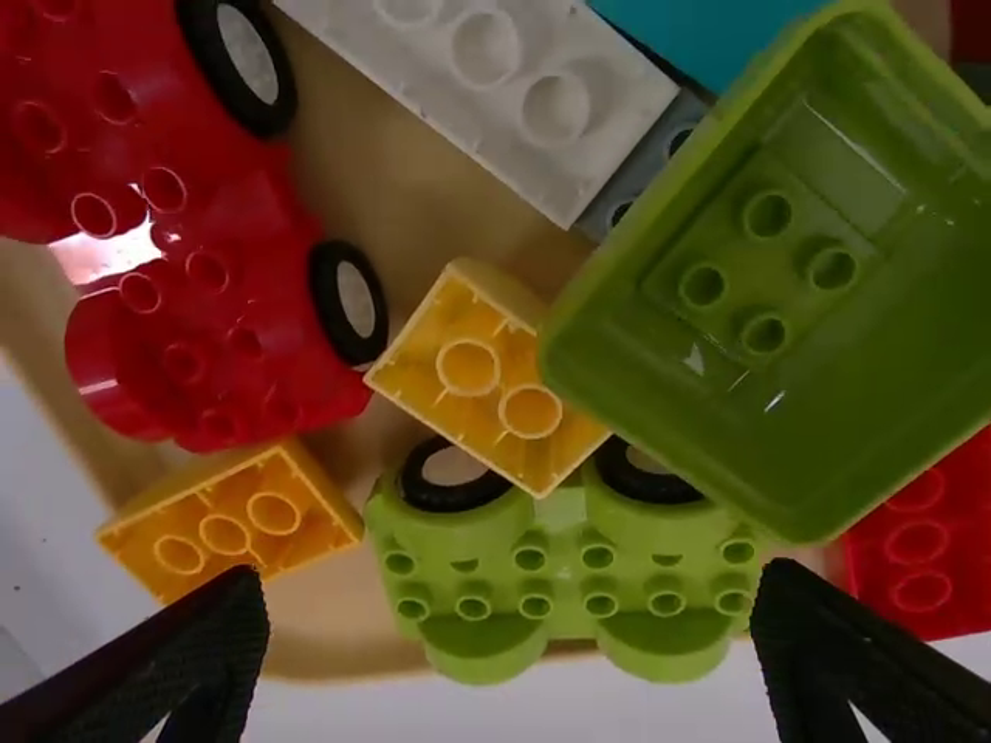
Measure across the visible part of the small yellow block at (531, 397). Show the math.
Physical span ≈ 4.6 cm
Edge pixels: (415, 312), (597, 446)
Span in the image = √((597 - 415)² + (446 - 312)²) = 226 px
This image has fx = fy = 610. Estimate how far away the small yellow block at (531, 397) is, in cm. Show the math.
Distance from the camera = focal length · physical span / span in the image = 610 · 4.6 / 226 = 12.4 cm
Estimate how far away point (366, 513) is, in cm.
14.9
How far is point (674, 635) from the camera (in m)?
0.149
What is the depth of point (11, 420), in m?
0.173
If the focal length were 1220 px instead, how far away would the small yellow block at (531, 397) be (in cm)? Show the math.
Distance from the camera = focal length · physical span / span in the image = 1220 · 4.6 / 226 = 24.8 cm
